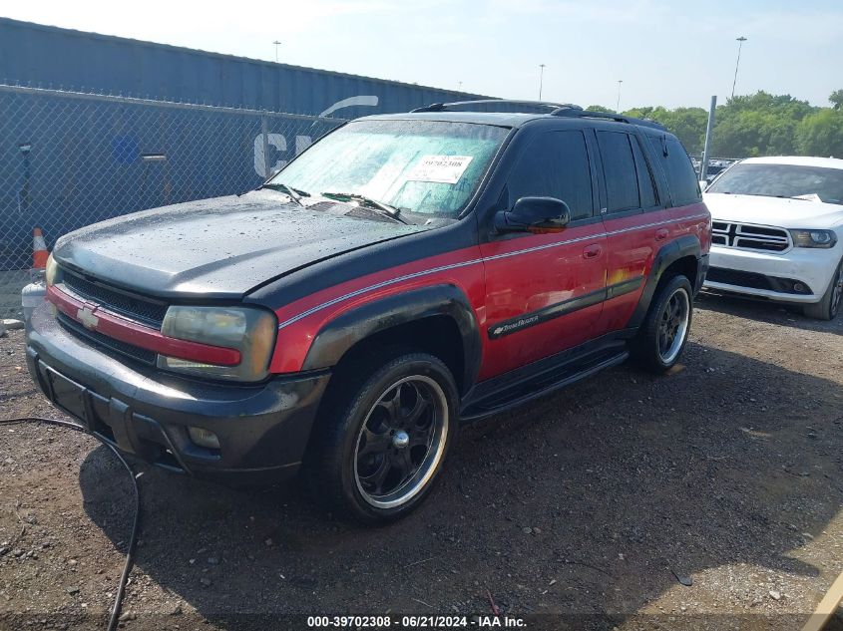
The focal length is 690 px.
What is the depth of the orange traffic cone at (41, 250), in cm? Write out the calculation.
Opposite edges: (40, 228), (40, 269)
True span ~ 34.8 cm
Apparent span = 269 - 228 = 41 px
Depth = focal length * true span / apparent span = 690 * 34.8 / 41 = 585.7 cm
